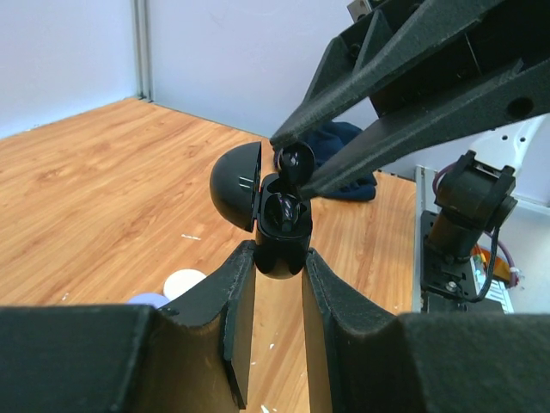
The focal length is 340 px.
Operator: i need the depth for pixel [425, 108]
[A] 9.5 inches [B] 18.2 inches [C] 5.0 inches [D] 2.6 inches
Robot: [C]
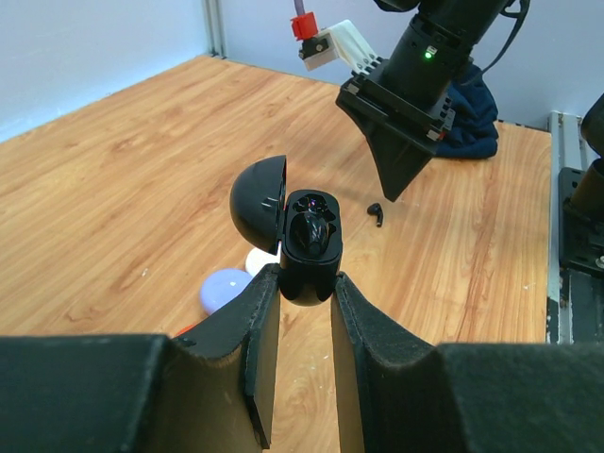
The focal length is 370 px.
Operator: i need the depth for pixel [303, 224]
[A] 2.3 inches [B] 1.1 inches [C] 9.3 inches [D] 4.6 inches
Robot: [D]
